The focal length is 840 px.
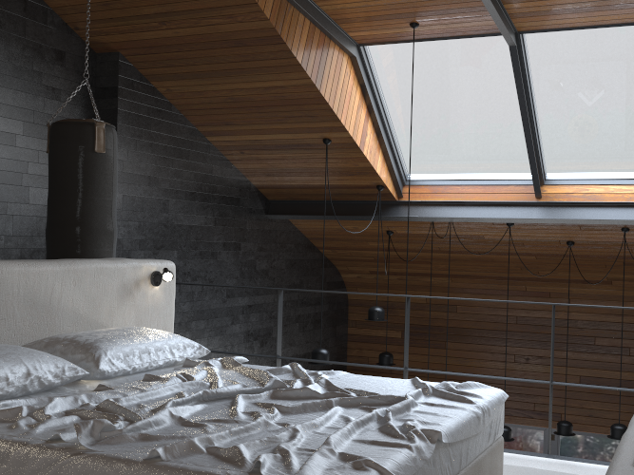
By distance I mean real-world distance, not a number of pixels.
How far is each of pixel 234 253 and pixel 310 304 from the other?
71.7 inches

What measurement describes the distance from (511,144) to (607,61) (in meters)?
1.20

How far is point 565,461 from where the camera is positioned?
4.88 metres

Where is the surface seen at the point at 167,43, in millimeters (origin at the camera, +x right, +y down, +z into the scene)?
(-1081, -1407, 6131)

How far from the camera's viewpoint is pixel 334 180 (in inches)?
309

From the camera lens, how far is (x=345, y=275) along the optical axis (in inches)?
406

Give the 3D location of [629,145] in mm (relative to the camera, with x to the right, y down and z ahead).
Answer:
(2603, -763, 7014)

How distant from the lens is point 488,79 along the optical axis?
6.93 m

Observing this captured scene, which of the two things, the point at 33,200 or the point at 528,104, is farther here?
the point at 528,104

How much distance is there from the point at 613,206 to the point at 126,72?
13.7 ft

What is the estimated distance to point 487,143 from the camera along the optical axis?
7473mm

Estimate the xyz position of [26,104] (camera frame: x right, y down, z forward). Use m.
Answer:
(-1.99, -0.90, 5.78)

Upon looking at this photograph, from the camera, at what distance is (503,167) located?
25.0ft

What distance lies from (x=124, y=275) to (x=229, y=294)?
3595 mm

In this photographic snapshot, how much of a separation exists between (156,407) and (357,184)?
5.08m

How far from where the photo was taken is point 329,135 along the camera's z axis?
23.0ft

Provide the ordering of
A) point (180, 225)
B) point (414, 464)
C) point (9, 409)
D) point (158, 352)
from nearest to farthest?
point (414, 464)
point (9, 409)
point (158, 352)
point (180, 225)

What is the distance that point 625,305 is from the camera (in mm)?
9125

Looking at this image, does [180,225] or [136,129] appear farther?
[180,225]

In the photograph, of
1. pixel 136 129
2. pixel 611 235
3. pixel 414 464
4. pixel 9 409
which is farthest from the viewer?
pixel 611 235

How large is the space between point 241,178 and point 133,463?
19.6 ft

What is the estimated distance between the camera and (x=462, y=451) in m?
2.93
